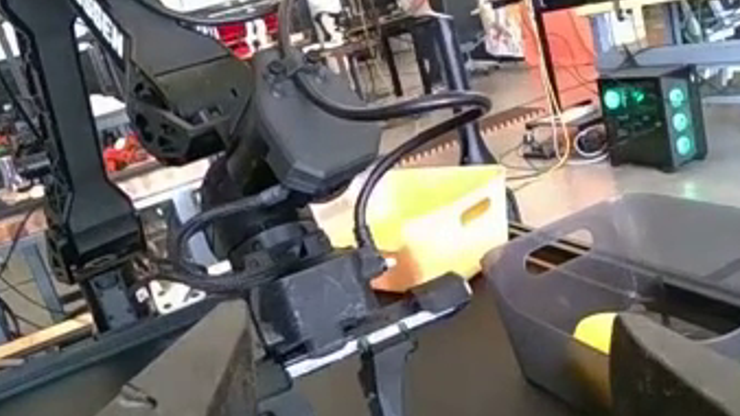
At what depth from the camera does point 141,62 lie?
0.43m

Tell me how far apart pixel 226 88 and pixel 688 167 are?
3.44 m

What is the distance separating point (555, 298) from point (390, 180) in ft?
1.11

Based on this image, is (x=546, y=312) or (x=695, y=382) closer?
(x=695, y=382)

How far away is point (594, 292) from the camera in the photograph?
0.50m

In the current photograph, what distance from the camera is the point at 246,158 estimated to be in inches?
14.84

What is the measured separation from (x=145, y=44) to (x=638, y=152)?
351.7cm

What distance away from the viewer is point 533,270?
1.660 feet

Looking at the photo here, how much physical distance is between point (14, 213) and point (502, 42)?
10.482 feet

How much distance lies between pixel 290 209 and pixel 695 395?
327mm

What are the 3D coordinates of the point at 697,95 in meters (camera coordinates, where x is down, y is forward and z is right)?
(-0.555, 3.437, 1.616)

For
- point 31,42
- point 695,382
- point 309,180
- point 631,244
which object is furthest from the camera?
point 31,42

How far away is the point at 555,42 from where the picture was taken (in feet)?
14.02

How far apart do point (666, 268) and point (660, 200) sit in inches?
2.12

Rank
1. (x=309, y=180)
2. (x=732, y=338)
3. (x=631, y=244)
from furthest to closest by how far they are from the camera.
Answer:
1. (x=631, y=244)
2. (x=309, y=180)
3. (x=732, y=338)

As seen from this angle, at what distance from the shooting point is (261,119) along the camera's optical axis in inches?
13.74

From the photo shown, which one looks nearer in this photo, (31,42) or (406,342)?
(406,342)

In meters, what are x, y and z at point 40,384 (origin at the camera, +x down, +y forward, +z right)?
(0.173, 0.700, -0.322)

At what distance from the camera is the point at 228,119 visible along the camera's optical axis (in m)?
0.41

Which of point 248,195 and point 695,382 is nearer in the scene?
point 695,382

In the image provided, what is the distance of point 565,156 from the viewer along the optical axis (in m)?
4.03

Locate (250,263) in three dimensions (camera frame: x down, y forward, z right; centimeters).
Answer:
(3.1, 39.0, -6.5)

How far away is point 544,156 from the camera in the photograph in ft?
13.51
